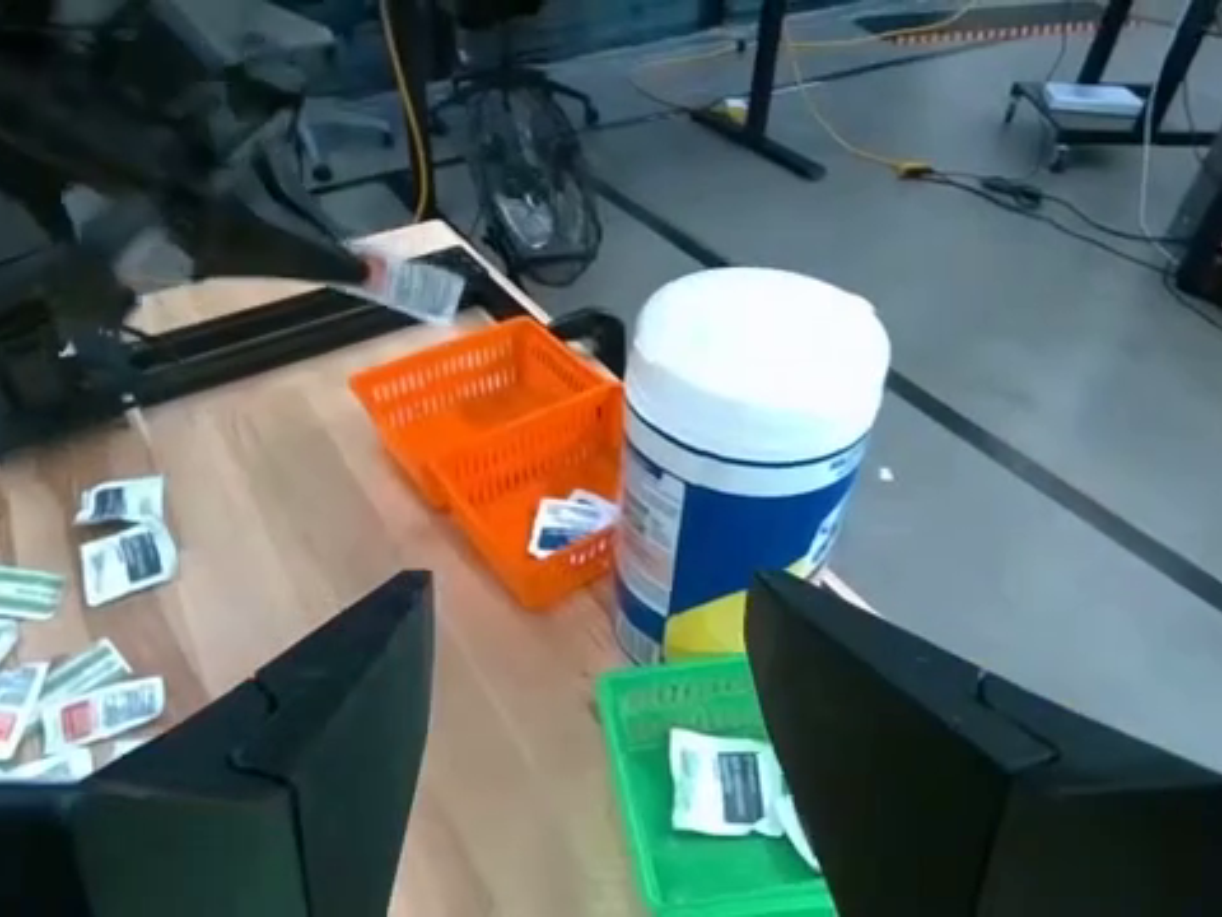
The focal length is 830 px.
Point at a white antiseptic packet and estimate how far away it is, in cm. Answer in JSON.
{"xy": [726, 767], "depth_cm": 40.7}
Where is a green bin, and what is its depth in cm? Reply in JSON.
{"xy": [709, 877], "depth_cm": 37.8}
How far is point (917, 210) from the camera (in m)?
2.749
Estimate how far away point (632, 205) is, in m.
2.870
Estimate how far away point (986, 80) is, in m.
3.602
